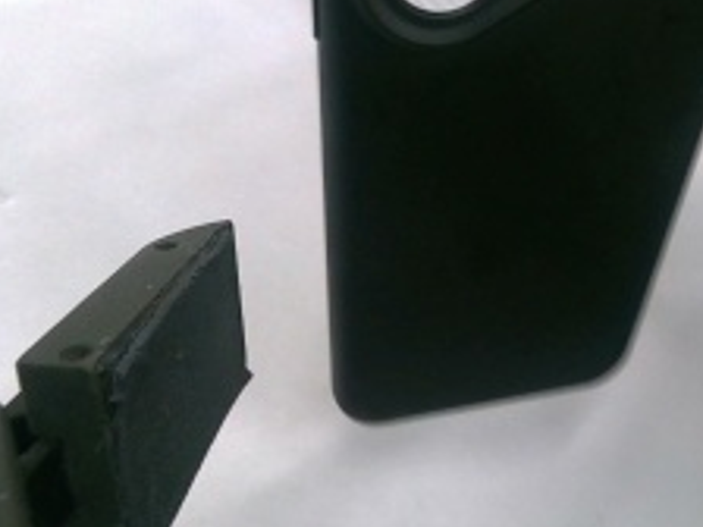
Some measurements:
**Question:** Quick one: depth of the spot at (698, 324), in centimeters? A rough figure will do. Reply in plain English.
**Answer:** The z-distance from the camera to the spot at (698, 324) is 27 cm.

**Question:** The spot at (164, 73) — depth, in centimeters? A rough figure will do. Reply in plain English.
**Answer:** From the lens, the spot at (164, 73) is about 24 cm away.

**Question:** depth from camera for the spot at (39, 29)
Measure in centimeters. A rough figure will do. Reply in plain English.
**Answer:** The spot at (39, 29) has a depth from the camera of 23 cm.

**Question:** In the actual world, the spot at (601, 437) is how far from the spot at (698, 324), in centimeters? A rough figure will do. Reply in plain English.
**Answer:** The straight-line distance between the spot at (601, 437) and the spot at (698, 324) is 8 cm.

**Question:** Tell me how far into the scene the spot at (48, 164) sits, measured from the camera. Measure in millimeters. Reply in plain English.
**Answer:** Along the camera's viewing axis, the spot at (48, 164) is 211 mm out.

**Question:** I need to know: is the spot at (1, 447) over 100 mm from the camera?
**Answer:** No.

